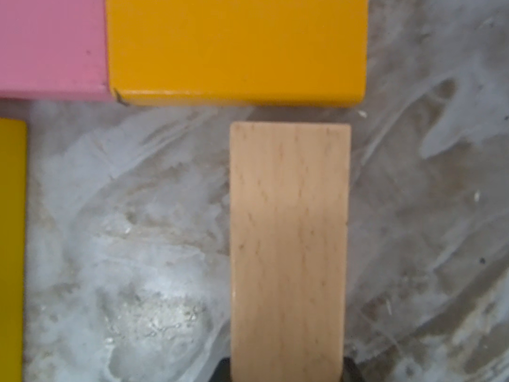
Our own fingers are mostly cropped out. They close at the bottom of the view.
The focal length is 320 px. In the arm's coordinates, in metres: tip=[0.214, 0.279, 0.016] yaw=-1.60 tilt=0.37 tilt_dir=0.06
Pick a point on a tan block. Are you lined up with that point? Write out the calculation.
Tan block: at (290, 232)
Where the gripper would land: (289, 375)
Gap right in the picture ~ 0.000 m
Gap up in the picture ~ 0.043 m
Picture right, in the arm's axes = (cos(yaw), sin(yaw)) = (cos(-1.60), sin(-1.60)) = (-0.029, -1.000)
Picture up, in the arm's axes = (-sin(yaw), cos(yaw)) = (1.000, -0.029)
Move = gap right * picture right + gap up * picture up = 0.000 * (-0.029, -1.000) + 0.043 * (1.000, -0.029) = (0.043, -0.001) m
Target = tip + move = (0.214, 0.279) + (0.043, -0.001) = (0.257, 0.278) m
Length of the move = sqrt(0.043**2 + (-0.001)**2) = 0.043 m
Lined up (within 0.02 m)? 0.043 >= 0.02, so no
